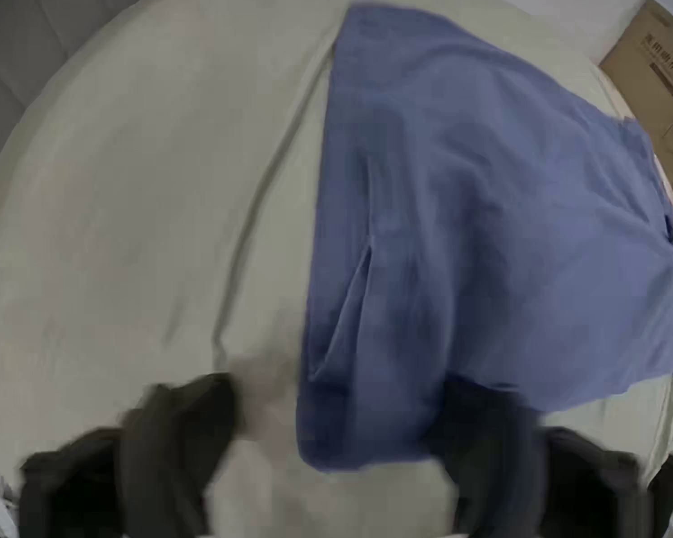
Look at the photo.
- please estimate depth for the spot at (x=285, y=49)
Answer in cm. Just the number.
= 13.6
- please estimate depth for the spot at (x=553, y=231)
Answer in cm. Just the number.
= 14.1
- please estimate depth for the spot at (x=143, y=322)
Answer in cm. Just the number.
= 9.6
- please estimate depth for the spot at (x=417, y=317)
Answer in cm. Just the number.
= 13.1
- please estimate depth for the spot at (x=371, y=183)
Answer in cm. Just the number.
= 14.5
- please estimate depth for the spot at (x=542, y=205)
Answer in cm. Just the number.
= 14.4
